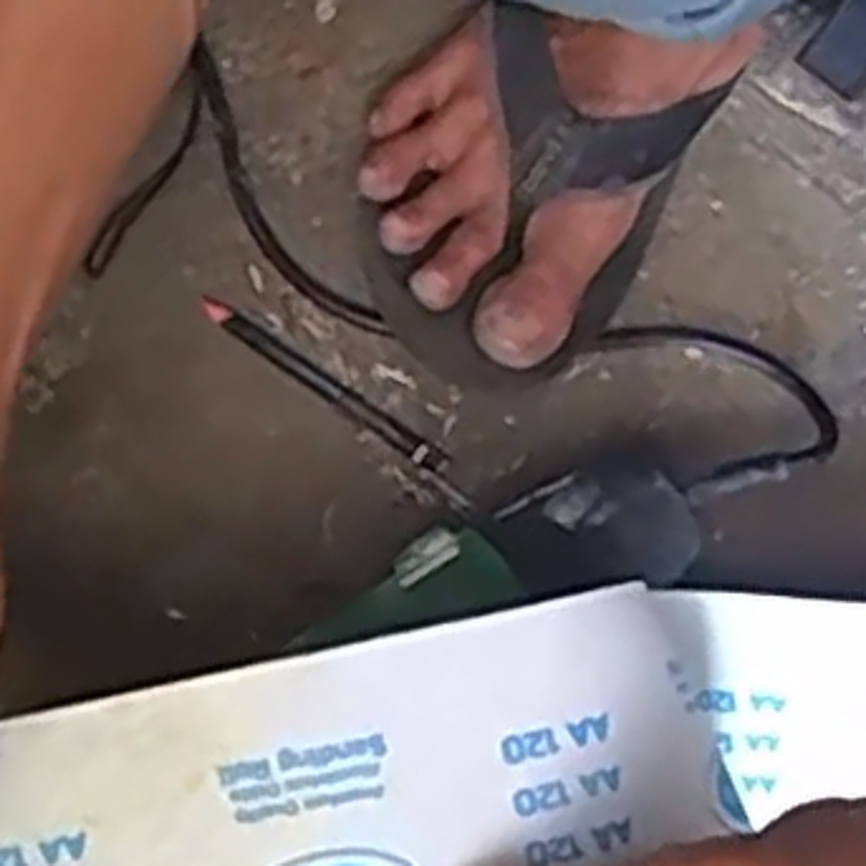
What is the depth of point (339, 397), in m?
0.584
